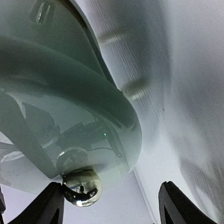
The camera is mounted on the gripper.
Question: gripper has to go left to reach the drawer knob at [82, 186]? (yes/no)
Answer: yes

